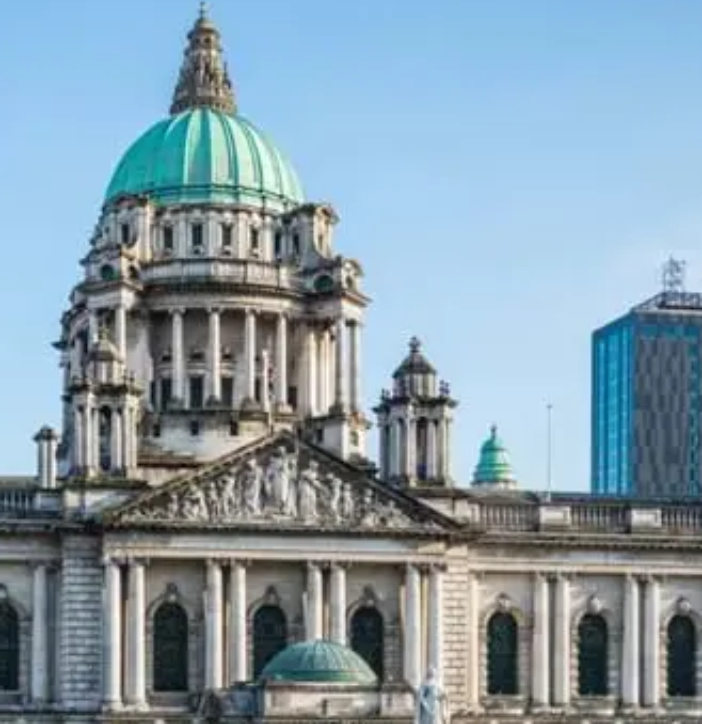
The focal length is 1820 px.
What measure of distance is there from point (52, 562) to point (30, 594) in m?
1.63

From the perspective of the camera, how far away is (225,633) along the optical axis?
246ft

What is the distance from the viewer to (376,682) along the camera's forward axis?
70501mm

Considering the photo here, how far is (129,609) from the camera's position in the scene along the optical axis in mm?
74175

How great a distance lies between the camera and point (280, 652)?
238 ft

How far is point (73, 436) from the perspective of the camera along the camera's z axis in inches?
3014

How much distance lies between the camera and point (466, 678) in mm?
78418

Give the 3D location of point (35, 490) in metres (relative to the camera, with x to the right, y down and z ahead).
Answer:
(-13.39, 5.42, 76.70)

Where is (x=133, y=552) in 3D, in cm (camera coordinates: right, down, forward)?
(-893, 779, 7428)

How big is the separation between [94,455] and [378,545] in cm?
1244

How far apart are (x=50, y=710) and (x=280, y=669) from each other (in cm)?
1172

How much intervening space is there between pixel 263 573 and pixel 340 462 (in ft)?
18.6

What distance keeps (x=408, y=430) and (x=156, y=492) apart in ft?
38.7

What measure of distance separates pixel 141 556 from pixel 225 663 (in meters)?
5.63

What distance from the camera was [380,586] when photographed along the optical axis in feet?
252

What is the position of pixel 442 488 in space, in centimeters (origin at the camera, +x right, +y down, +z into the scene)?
(396, 544, 7883)

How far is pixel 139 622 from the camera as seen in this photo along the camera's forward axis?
7416 cm

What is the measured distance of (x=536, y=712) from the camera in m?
79.5
